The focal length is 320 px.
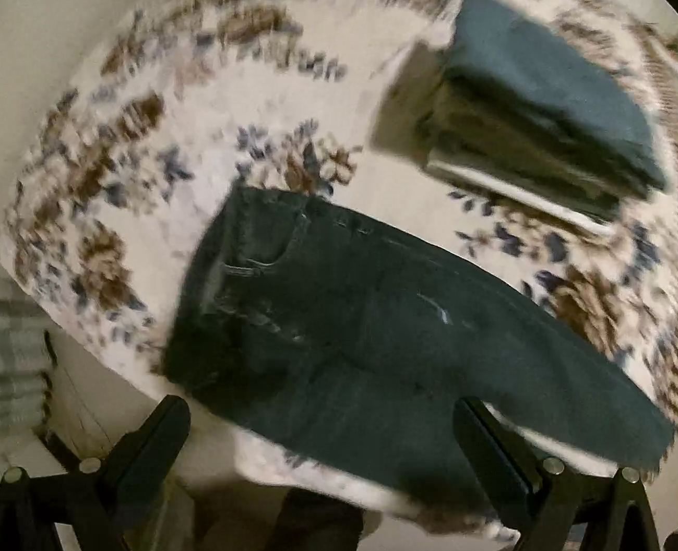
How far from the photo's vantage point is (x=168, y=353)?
38.9cm

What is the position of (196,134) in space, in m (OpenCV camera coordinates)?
(-0.216, -0.224, 0.429)

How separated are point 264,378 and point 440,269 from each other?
0.801 ft

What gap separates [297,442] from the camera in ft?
1.139

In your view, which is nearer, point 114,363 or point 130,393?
point 114,363

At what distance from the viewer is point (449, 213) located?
0.371 metres

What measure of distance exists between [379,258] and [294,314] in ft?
0.386

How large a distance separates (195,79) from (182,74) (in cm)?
4.5

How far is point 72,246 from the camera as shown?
44.1 cm

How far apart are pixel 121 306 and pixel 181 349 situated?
0.136m

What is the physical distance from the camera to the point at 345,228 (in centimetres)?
37.7

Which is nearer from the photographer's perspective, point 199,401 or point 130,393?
point 199,401

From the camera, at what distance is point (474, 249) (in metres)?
0.362

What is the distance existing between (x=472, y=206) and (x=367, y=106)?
0.199 meters

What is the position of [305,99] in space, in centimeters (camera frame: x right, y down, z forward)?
(-4.5, -26.2, 42.1)

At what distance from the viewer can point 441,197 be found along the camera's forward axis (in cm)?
37.4

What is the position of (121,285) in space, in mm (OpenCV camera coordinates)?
(-334, 9, 413)

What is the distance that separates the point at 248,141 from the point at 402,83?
24.1 centimetres

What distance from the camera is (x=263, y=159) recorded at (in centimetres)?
41.2

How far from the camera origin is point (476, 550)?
0.704 meters
